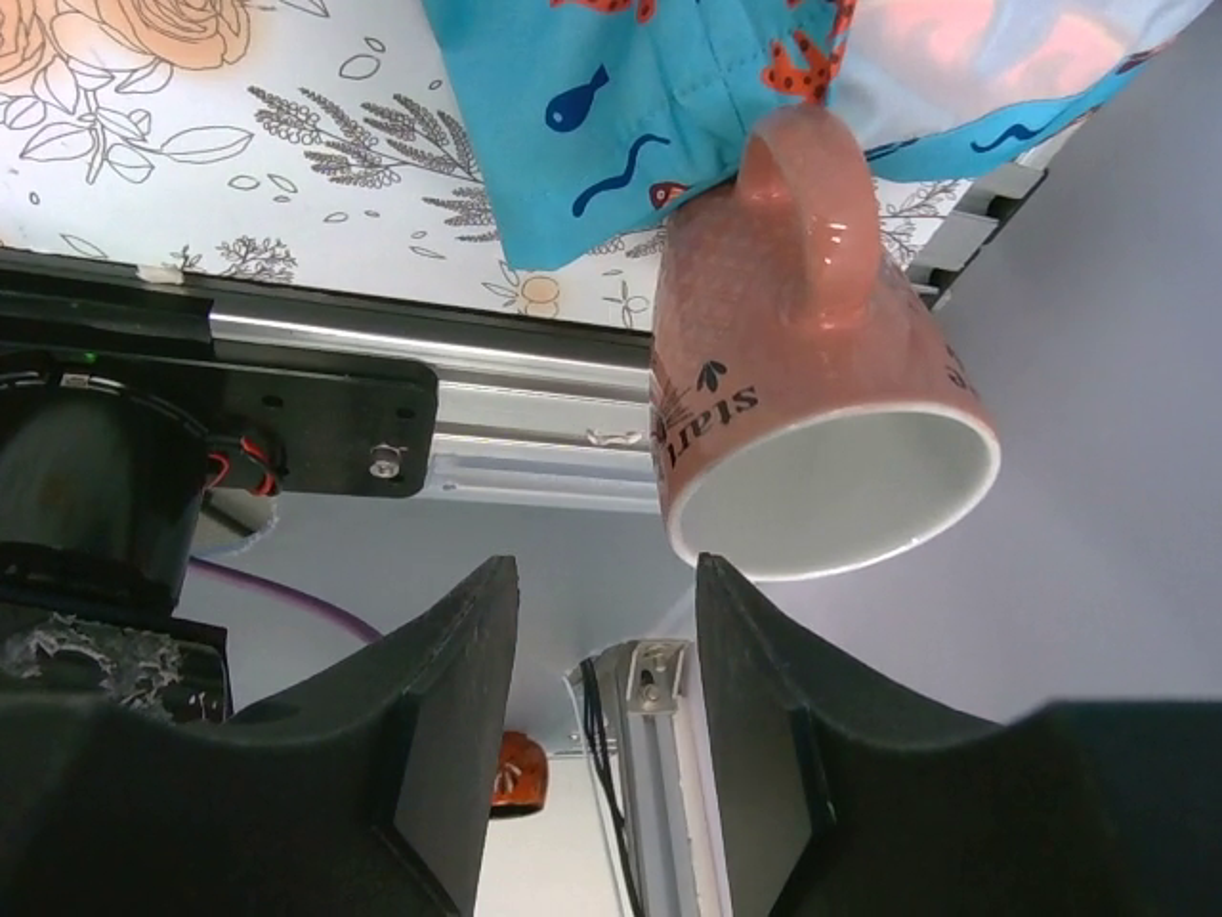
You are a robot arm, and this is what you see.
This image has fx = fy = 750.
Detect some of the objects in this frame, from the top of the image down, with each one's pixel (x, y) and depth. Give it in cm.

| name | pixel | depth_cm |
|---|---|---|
| blue patterned cloth | [587, 121] | 14.3 |
| pink ceramic mug | [812, 417] | 13.2 |

